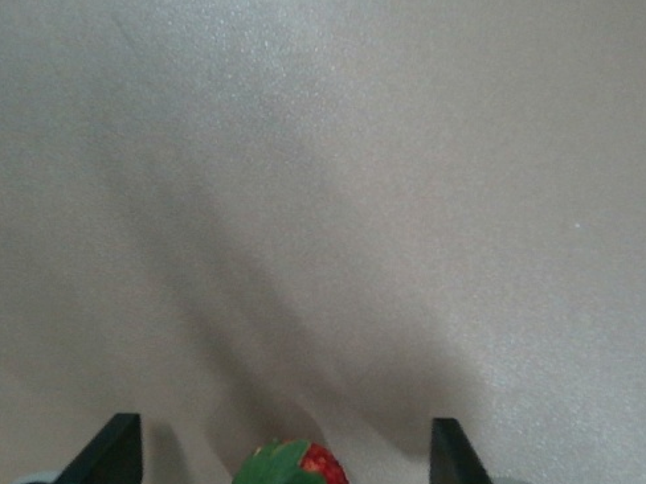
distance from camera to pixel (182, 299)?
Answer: 157 millimeters or so.
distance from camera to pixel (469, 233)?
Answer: 152 millimeters or so.
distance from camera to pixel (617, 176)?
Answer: 149 millimeters or so.
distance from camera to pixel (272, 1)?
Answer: 157 millimeters or so.
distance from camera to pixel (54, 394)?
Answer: 159 millimeters or so.
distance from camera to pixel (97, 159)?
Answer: 159 millimeters or so.
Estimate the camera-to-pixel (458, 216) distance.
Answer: Estimated at 152 millimeters.
